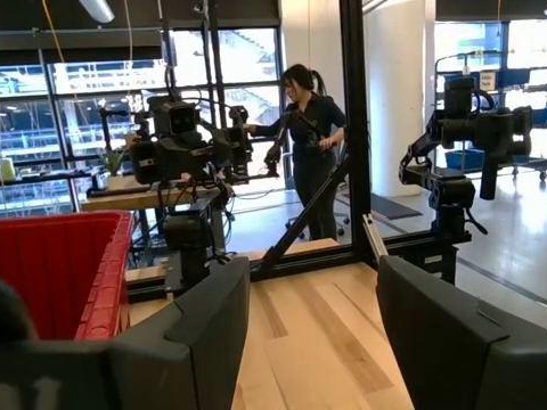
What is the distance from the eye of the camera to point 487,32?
4.549 m

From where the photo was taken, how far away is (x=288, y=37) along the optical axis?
4.592 m

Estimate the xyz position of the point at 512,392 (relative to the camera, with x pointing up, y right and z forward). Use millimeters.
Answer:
(-27, 34, 52)

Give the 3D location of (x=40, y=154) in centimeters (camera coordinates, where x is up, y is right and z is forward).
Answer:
(59.5, -274.2, 437.1)

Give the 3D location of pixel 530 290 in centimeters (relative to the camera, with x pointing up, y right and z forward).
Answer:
(-54.3, 161.9, 226.2)

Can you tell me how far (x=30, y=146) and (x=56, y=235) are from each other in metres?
4.635

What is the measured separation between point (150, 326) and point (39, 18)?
17.449 ft

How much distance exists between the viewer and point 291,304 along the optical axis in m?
0.658

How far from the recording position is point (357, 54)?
71.4cm

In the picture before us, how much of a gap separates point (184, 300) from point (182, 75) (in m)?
4.718

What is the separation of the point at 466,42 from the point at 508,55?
55.7 cm

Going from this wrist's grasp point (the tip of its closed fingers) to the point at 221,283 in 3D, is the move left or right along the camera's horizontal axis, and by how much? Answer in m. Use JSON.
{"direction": "left", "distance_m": 0.024}

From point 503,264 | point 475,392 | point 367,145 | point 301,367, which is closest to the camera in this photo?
point 475,392

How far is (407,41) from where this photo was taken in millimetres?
4375

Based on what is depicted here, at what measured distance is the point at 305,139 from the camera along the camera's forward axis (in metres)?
2.409

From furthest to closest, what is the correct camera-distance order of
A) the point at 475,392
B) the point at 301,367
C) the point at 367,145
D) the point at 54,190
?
the point at 54,190 → the point at 367,145 → the point at 301,367 → the point at 475,392

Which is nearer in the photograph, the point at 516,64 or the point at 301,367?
the point at 301,367

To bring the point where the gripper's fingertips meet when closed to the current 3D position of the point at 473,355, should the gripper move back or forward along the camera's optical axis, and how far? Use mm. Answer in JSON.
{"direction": "back", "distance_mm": 49}

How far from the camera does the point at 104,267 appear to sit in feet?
1.164

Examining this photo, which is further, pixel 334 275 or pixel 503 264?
pixel 503 264

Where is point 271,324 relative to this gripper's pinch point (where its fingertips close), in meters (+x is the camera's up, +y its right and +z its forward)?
(-0.174, -0.015, 0.490)

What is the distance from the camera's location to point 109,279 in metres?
0.315

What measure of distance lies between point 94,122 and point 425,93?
398.9 cm

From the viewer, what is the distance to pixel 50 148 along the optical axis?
4.386 meters

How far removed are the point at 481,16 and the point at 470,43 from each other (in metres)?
0.361

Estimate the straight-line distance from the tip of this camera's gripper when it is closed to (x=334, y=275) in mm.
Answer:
676

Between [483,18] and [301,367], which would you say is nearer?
[301,367]
